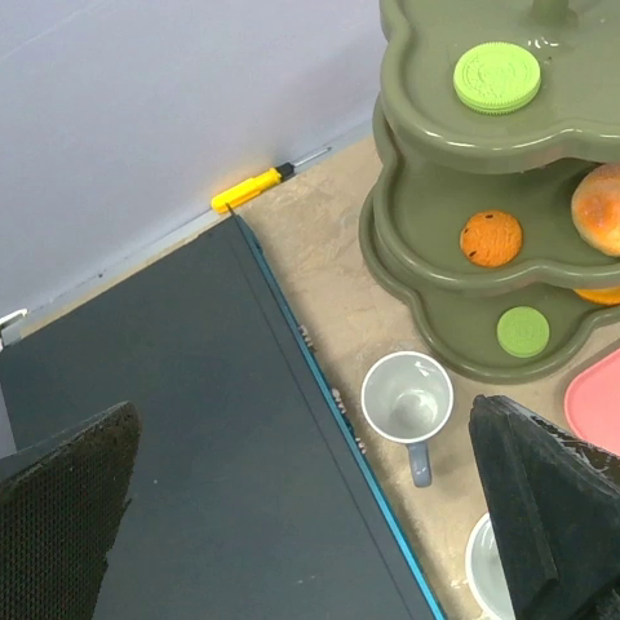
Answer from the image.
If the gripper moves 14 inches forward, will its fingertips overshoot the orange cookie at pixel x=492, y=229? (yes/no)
Yes.
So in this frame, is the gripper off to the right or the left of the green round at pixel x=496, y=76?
Left.
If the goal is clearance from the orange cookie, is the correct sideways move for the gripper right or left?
Left.
